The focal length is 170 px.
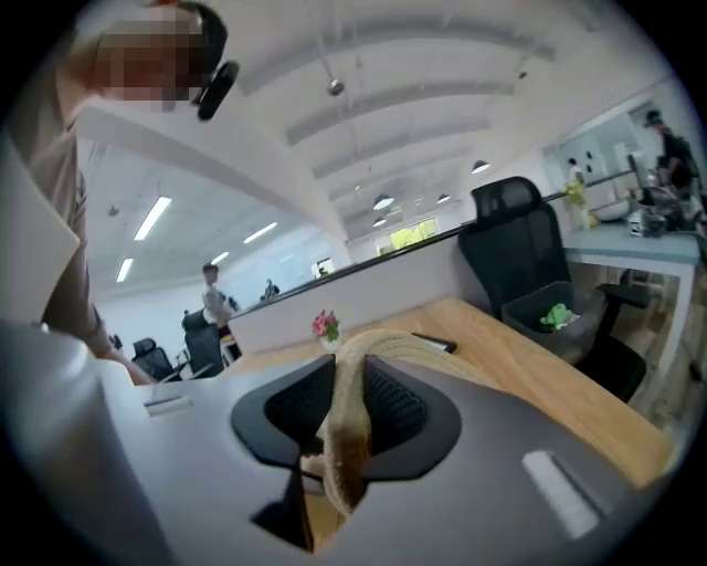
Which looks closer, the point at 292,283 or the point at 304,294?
the point at 304,294

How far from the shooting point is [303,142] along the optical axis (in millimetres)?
2813

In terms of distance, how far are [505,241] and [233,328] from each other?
4.927ft

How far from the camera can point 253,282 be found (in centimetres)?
581.4

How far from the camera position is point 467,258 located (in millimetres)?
605

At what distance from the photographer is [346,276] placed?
77.1 centimetres

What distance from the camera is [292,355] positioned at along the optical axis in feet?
2.293

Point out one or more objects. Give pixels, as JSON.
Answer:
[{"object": "black chair", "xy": [528, 260]}, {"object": "woven lid", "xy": [345, 459]}, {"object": "wooden counter", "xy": [563, 392]}]

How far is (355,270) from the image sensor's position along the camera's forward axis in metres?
0.767

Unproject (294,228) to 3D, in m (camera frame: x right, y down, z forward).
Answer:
(-2.032, -1.710, 5.552)

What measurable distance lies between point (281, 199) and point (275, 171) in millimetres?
449

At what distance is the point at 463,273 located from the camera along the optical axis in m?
0.697

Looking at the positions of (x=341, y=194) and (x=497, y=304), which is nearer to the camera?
(x=497, y=304)

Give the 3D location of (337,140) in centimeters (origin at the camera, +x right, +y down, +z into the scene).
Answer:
(-34.0, -308.2, 316.5)

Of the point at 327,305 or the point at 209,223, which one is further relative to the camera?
the point at 209,223

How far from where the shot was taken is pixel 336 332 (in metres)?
0.572

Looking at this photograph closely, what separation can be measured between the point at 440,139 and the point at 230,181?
5.491 m

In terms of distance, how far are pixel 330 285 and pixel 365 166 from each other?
16.242 feet
